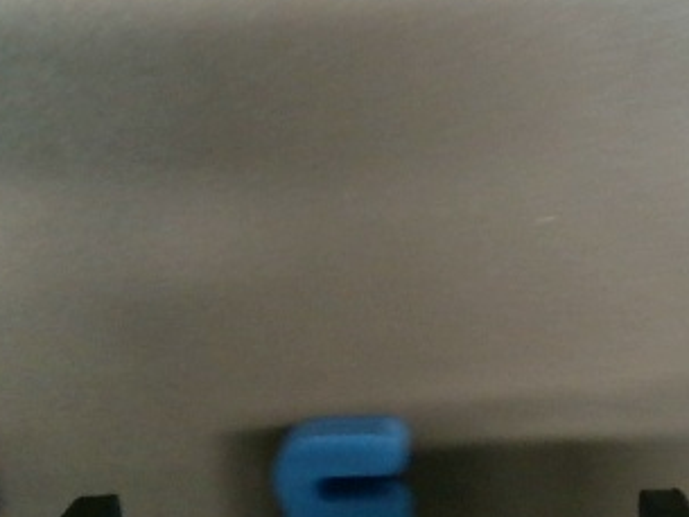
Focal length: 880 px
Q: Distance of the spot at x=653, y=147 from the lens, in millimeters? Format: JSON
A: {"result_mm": 146}
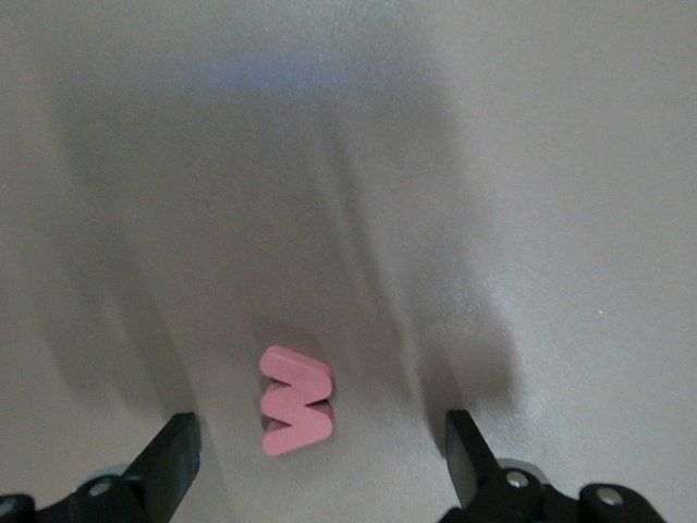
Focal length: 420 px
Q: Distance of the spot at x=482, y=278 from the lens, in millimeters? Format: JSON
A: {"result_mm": 139}
